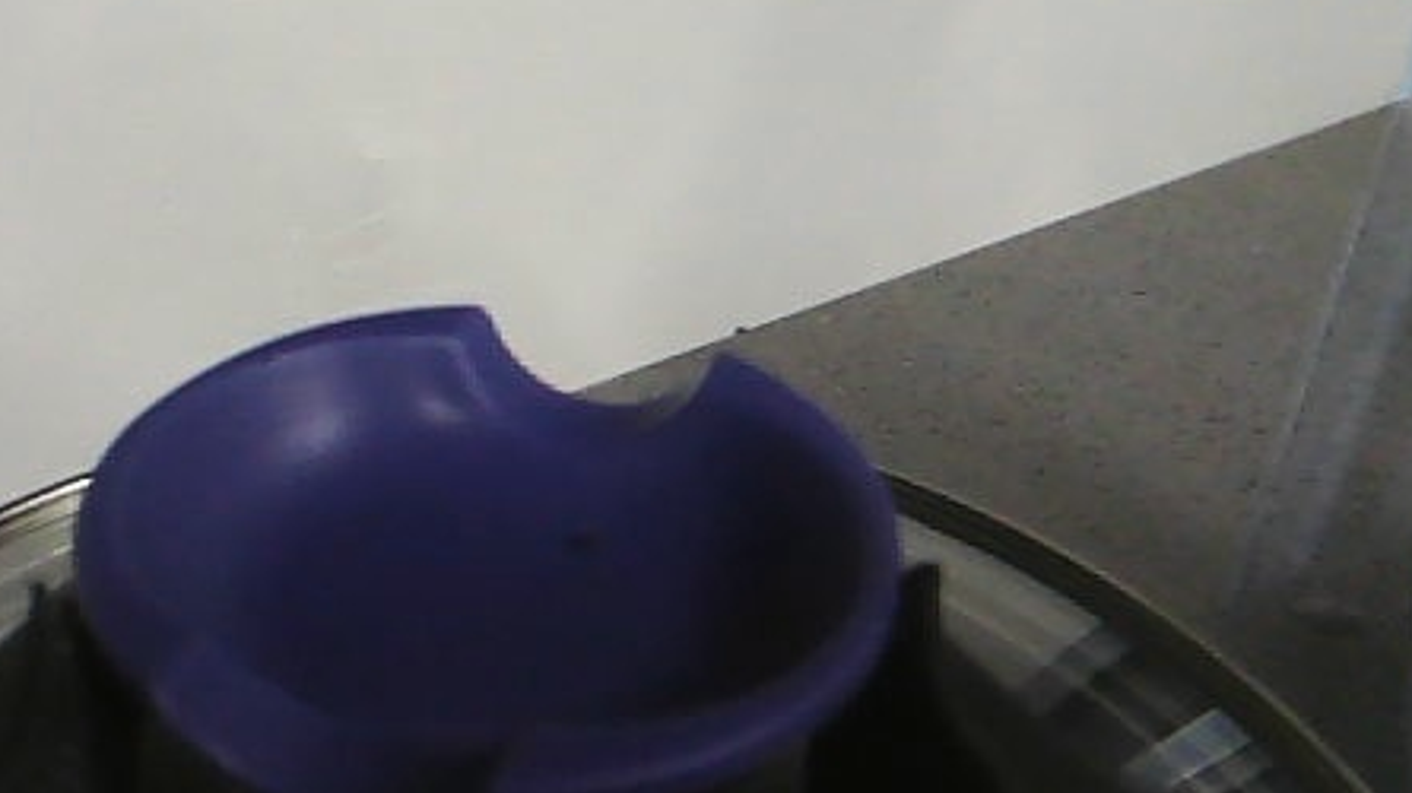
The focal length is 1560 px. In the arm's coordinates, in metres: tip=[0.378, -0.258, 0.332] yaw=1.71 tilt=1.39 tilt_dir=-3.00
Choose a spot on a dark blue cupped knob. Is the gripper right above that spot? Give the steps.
Dark blue cupped knob: at (487, 578)
Where the gripper would land: (481, 692)
Offset right in the image ~ 0.001 m
Offset up in the image ~ 0.004 m
Image right, in the arm's axes = (cos(yaw), sin(yaw)) = (cos(1.71), sin(1.71)) = (-0.139, 0.990)
Image up, in the arm's axes = (-sin(yaw), cos(yaw)) = (-0.990, -0.139)
Move = offset right * image right + offset up * image up = 0.001 * (-0.139, 0.990) + 0.004 * (-0.990, -0.139) = (-0.004, 0.000) m
Target = tip + move = (0.378, -0.258) + (-0.004, 0.000) = (0.374, -0.258) m
Length of the move = sqrt((-0.004)**2 + 0.000**2) = 0.004 m
Lined up (within 0.02 m)? 0.004 < 0.02, so yes
